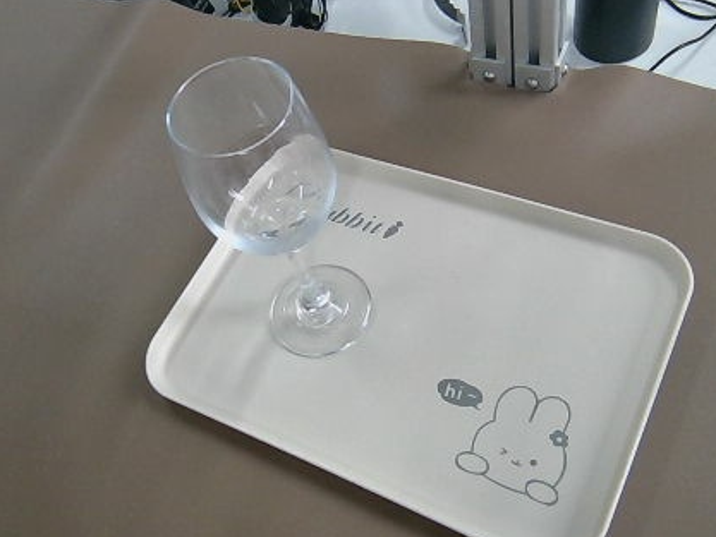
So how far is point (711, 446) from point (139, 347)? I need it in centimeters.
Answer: roughly 36.3 centimeters
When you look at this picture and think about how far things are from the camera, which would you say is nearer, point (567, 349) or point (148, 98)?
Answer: point (567, 349)
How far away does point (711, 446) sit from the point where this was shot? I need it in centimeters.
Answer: roughly 44.0 centimeters
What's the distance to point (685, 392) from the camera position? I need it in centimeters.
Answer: roughly 45.9 centimeters
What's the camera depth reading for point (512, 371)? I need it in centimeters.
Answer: roughly 48.2 centimeters
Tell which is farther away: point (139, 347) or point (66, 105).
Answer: point (66, 105)
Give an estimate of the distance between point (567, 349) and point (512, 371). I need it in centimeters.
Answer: roughly 3.6 centimeters
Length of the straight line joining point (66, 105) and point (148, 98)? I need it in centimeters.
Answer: roughly 7.9 centimeters
